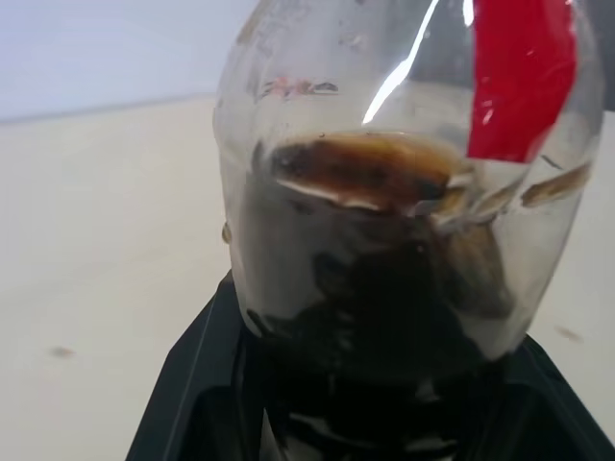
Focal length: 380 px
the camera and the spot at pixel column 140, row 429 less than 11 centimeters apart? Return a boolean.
true
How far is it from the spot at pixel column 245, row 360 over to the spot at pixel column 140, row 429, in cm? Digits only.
1.9
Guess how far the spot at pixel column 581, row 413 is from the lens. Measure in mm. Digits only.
63
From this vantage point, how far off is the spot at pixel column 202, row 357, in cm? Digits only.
6.3
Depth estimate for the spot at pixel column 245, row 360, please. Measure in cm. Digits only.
6.6
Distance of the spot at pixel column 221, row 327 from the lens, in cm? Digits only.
6.8
